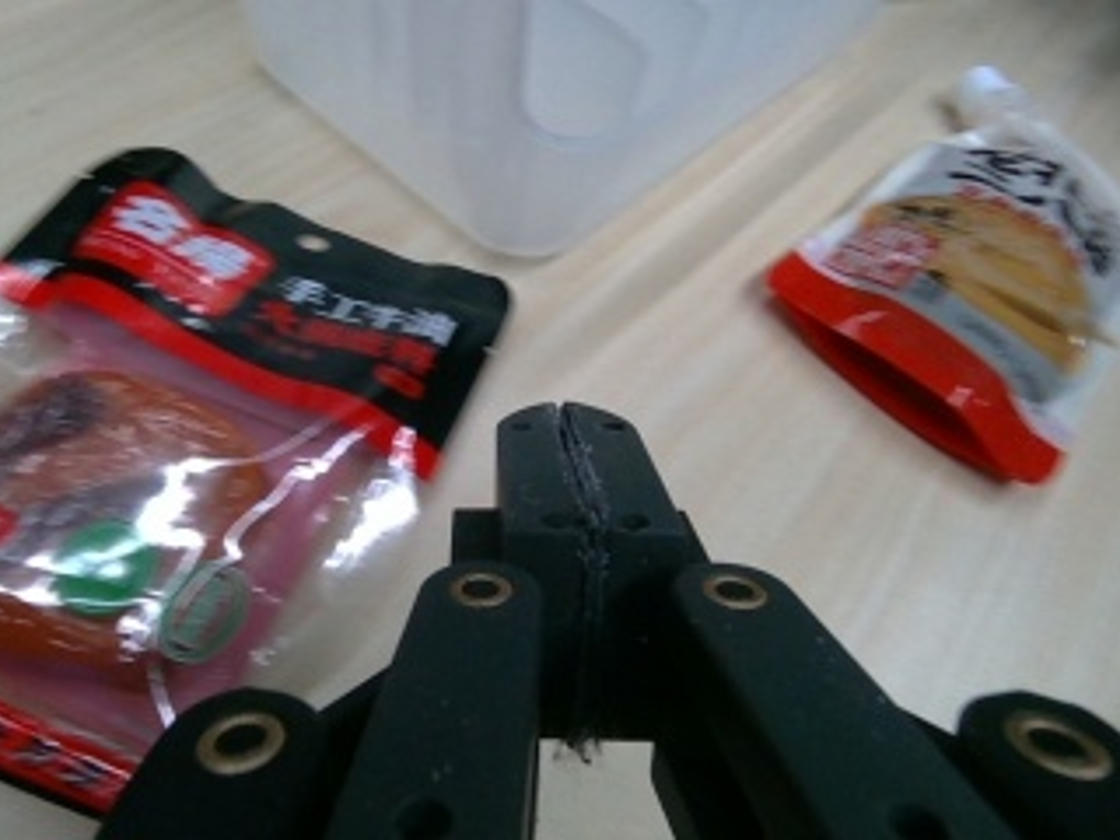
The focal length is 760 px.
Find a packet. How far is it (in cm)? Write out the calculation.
Location: (964, 292)
Edge pixels: (879, 184), (1093, 390)
Size in the image = √((1093 − 879)² + (390 − 184)²) = 297 px
True size ≈ 8.9 cm
Depth = focal length × true size / size in the image = 760 × 8.9 / 297 = 22.8 cm
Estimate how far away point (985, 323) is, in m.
0.207
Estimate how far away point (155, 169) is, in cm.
19.9
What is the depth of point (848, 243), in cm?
22.8
